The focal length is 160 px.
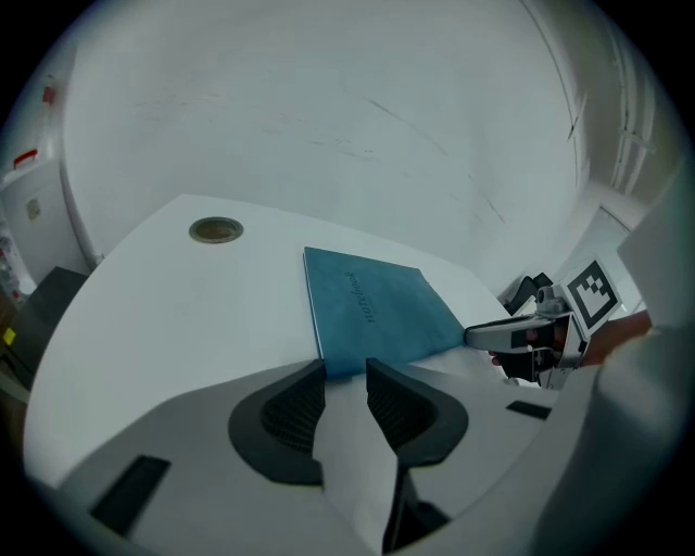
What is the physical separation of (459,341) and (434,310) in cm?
5.9

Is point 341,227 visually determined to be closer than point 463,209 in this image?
Yes

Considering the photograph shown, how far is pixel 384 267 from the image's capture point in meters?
0.210

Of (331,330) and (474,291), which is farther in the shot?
(474,291)

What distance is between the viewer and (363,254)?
27.5 centimetres

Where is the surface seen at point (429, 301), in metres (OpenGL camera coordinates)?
(0.105, -0.029, -0.194)

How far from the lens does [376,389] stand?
0.087m

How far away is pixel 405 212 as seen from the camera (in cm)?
56.8

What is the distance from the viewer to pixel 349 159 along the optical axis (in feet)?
1.349

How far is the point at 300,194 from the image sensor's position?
444mm

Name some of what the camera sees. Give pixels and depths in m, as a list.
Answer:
- notebook (375,310): 0.148 m

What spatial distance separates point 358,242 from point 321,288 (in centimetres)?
18.1

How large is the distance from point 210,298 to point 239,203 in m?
0.215

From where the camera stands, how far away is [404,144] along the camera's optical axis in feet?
1.342

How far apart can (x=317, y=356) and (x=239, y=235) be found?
17.4cm

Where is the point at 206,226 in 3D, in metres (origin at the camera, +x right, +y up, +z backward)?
(-0.178, 0.067, -0.167)

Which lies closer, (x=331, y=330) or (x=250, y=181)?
(x=331, y=330)

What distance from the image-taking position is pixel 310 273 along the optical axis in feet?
0.550
